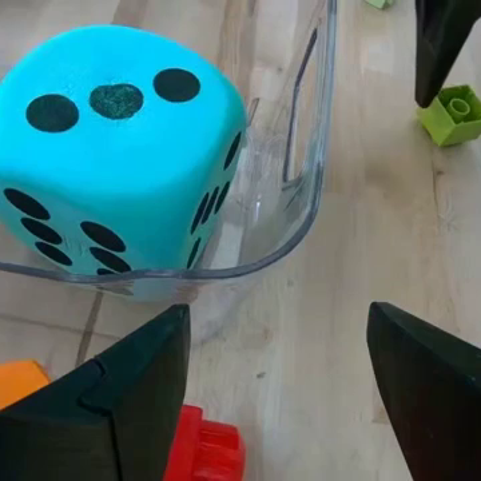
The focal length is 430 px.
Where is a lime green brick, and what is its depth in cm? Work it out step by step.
Pixel: (456, 119)
Opposite edges: (431, 136), (478, 98)
Apparent size = sqrt((478 - 431)**2 + (136 - 98)**2) = 60 px
Physical size ~ 3.8 cm
Depth = focal length * physical size / apparent size = 430 * 3.8 / 60 = 27.2 cm
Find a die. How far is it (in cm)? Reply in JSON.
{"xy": [108, 144], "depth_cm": 13.8}
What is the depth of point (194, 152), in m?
0.142
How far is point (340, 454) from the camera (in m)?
0.184
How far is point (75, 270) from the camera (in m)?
0.190
